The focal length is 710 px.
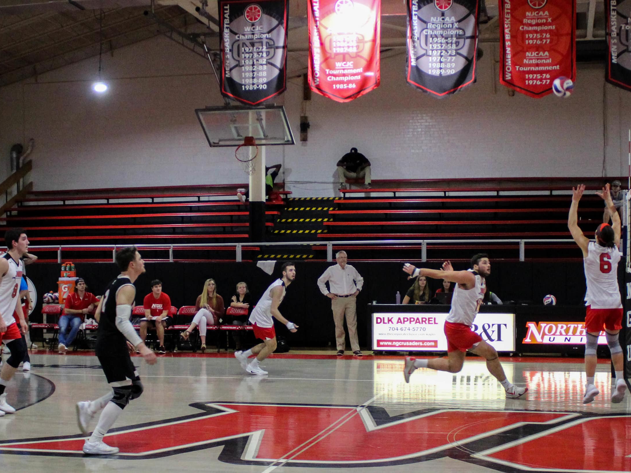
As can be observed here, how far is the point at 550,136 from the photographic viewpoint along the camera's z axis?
71.0 feet

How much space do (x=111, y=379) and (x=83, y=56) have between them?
20.5 m

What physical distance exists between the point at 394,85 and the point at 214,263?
1026 centimetres

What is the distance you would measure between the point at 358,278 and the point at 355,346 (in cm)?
130

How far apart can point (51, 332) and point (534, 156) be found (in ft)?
48.0

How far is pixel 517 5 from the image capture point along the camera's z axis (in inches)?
491

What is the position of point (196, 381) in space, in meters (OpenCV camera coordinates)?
(-1.67, 2.02, 9.90)

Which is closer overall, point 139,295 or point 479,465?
point 479,465

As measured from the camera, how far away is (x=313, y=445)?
6.13 meters

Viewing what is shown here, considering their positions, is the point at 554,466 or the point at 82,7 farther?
the point at 82,7

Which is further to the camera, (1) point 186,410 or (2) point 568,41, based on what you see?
(2) point 568,41

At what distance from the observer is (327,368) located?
11317 mm

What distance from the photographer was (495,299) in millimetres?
12940

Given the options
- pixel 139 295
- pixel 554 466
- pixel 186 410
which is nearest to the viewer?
pixel 554 466

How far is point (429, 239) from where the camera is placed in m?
19.3

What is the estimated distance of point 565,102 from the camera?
21.5 m

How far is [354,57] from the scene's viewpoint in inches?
496

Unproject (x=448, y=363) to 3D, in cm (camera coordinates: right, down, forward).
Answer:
(151, 145, 811)

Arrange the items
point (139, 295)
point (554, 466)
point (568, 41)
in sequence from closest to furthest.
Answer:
point (554, 466) < point (568, 41) < point (139, 295)

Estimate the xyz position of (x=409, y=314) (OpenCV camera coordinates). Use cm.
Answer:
(173, 144, 1313)

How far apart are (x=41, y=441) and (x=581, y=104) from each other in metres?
19.4

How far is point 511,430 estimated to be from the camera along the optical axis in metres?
6.66

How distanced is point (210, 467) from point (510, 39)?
966cm
